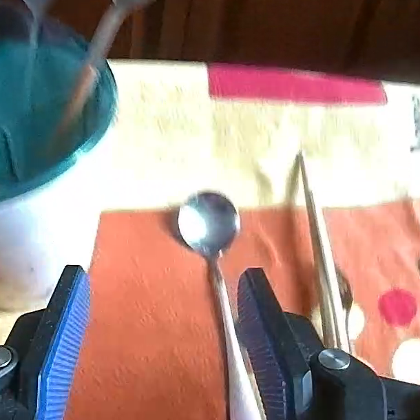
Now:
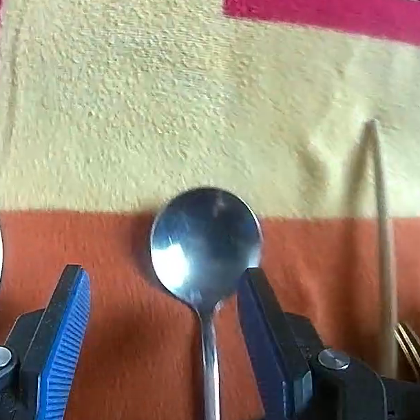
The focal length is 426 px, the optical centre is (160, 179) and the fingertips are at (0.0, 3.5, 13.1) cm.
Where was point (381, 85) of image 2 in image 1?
[302, 130]
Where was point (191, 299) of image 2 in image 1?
[204, 251]
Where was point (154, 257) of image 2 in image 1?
[181, 228]
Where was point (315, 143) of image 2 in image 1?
[263, 167]
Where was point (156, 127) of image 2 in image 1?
[173, 161]
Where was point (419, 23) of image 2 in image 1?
[325, 93]
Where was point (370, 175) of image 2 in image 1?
[301, 183]
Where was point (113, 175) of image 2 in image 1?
[151, 188]
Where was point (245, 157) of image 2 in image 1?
[225, 175]
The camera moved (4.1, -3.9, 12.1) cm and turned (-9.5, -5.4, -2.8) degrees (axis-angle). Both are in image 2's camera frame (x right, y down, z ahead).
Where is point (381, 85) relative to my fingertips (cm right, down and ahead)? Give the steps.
In image 1: (302, 130)
Lens distortion: too large to triangulate
Depth by eye ≈ 17.1 cm
Right of the camera ≈ 10.0 cm
Down from the camera ≈ -4.2 cm
Offset = (right, down, depth) - fingertips = (10.0, -4.2, 17.1) - (0.0, 3.5, 13.1) = (10.0, -7.7, 4.0) cm
Would the fingertips close on that exact spot? no
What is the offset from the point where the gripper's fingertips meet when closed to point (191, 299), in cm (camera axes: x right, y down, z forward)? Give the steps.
In image 1: (204, 251)
Lens distortion: small
Corrected for the turn = (204, 251) rotated by (9.5, 5.4, 2.8) degrees = (242, 183)
Disparity in y = 183 - 299 = -116 px
Pixels from centre = 183 - 179 = 4 px
Depth = (focal length × move down - pixels from centre × move ahead) / disparity = (426 × (-3.9) - 4 × 12.1) / (-116) = (-1661.4 - 48.4) / (-116) = -1709.8 / (-116) = 14.7 cm
Right of the camera ≈ 1.1 cm
Down from the camera ≈ 4.3 cm
Offset = (right, down, depth) - fingertips = (1.1, 4.3, 14.7) - (0.0, 3.5, 13.1) = (1.1, 0.8, 1.6) cm
Would the fingertips close on that exact spot? maybe
